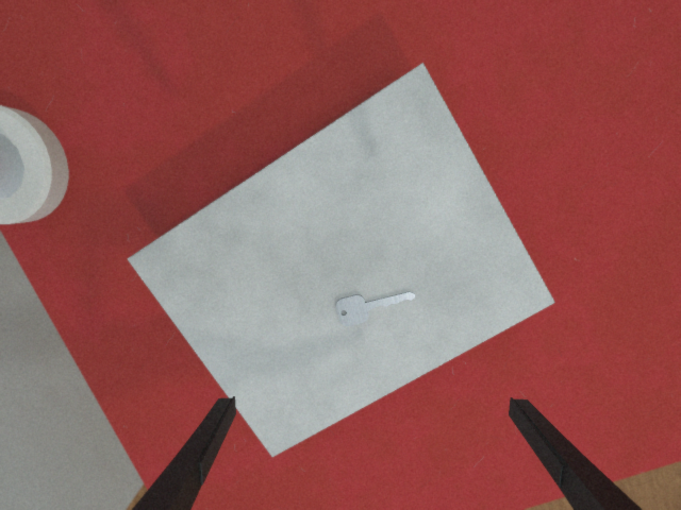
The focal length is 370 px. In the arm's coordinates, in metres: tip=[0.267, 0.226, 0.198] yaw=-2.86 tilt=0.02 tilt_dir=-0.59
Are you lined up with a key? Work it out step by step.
Key: pixel (362, 307)
Where the gripper would land: (362, 311)
Gap right in the image ~ 0.000 m
Gap up in the image ~ 0.002 m
Image right, in the arm's axes = (cos(yaw), sin(yaw)) = (cos(-2.86), sin(-2.86)) = (-0.961, -0.278)
Image up, in the arm's axes = (-sin(yaw), cos(yaw)) = (0.278, -0.961)
Move = gap right * image right + gap up * image up = 0.000 * (-0.961, -0.278) + 0.002 * (0.278, -0.961) = (0.001, -0.002) m
Goal = tip + move = (0.267, 0.226) + (0.001, -0.002) = (0.268, 0.224) m
Distance to move = sqrt(0.001**2 + (-0.002)**2) = 0.002 m
Lined up (within 0.02 m)? 0.002 < 0.02, so yes
